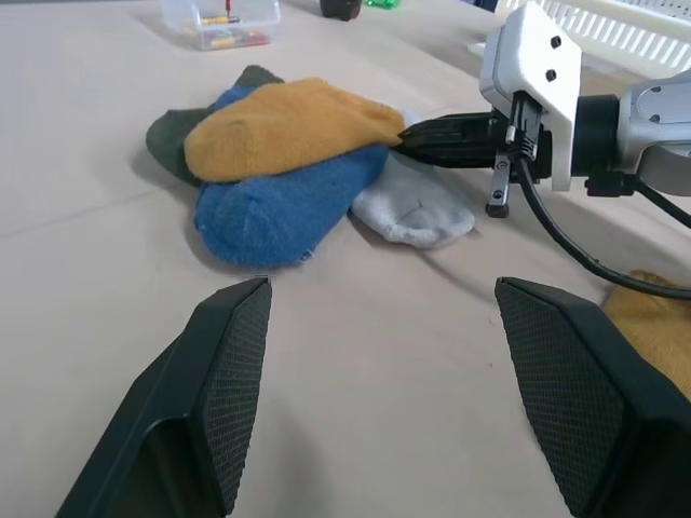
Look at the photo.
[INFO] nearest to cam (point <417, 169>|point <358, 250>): Point <358, 250>
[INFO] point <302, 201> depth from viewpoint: 22.6 cm
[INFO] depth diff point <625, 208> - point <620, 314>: 9.2 cm
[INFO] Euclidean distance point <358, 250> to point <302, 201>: 4.0 cm
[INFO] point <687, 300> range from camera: 21.7 cm
